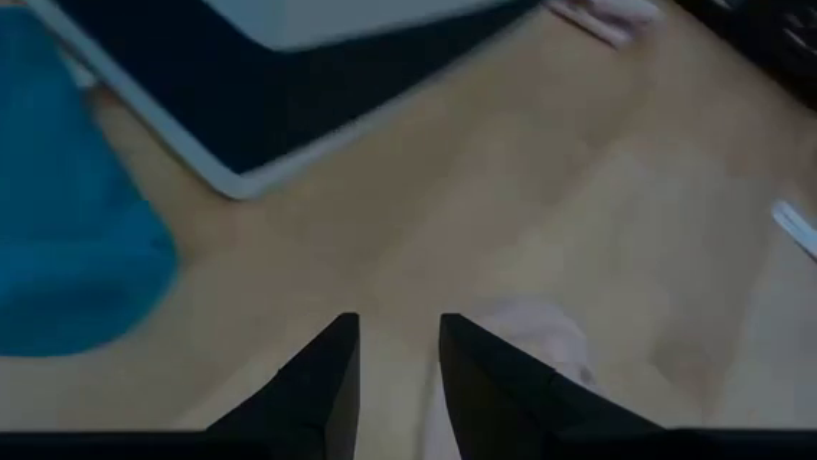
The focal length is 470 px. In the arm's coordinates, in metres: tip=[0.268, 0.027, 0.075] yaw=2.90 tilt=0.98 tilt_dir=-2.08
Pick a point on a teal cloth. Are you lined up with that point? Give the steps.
Teal cloth: pixel (12, 222)
Spot straight below the gripper: (309, 417)
Error right in the picture ≈ -0.116 m
Error up in the picture ≈ 0.059 m
Picture right, in the arm's axes = (cos(yaw), sin(yaw)) = (cos(2.90), sin(2.90)) = (-0.971, 0.239)
Picture up, in the arm's axes = (-sin(yaw), cos(yaw)) = (-0.239, -0.971)
Move = error right × picture right + error up × picture up = -0.116 × (-0.971, 0.239) + 0.059 × (-0.239, -0.971) = (0.099, -0.085) m
Target = tip + move = (0.268, 0.027) + (0.099, -0.085) = (0.367, -0.058) m
Distance to move = √(0.099² + (-0.085)²) = 0.130 m
Lined up (within 0.02 m)? 0.130 ≥ 0.02, so no
